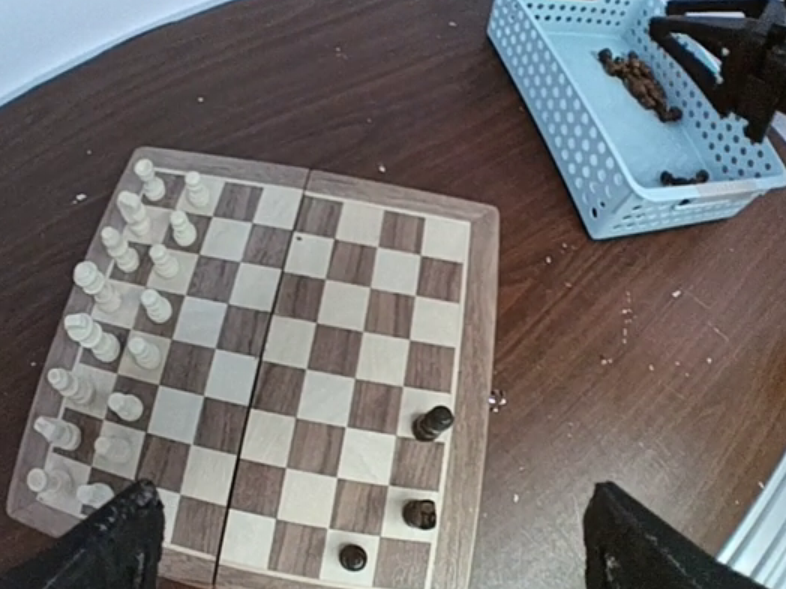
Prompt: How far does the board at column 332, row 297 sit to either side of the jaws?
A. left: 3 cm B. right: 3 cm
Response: A

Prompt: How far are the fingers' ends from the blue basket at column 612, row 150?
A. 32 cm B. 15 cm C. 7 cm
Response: A

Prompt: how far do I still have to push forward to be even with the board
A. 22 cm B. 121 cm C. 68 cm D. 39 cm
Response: A

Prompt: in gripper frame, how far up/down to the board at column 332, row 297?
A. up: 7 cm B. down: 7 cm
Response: B

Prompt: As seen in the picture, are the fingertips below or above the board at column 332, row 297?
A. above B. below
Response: B

